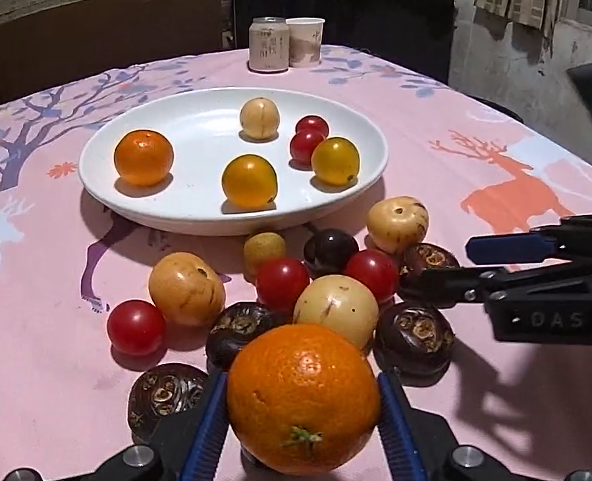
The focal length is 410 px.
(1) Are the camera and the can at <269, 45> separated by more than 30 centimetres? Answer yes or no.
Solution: yes
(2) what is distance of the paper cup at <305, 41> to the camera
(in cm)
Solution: approximately 63.0 centimetres
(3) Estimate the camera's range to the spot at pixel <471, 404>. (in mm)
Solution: approximately 174 millimetres
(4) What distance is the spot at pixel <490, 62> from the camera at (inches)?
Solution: approximately 61.5 inches
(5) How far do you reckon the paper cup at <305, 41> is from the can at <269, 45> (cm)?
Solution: approximately 7.1 centimetres
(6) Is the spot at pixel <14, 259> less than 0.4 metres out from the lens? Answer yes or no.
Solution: yes
